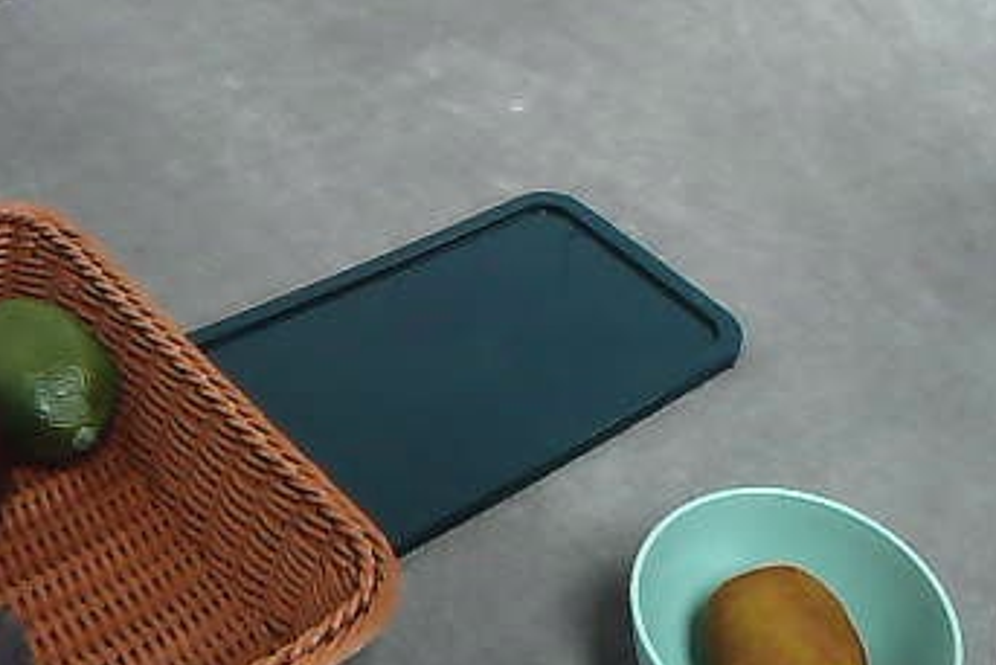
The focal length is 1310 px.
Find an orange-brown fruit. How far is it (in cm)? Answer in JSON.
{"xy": [785, 657], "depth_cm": 47.7}
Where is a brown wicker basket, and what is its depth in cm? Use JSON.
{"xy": [198, 585], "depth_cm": 51.5}
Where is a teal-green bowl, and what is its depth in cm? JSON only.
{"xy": [663, 651], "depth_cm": 50.7}
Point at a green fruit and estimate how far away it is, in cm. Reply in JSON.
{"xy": [36, 373], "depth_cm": 52.3}
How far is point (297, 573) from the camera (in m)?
0.491
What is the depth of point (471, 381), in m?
0.629
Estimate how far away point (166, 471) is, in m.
0.539
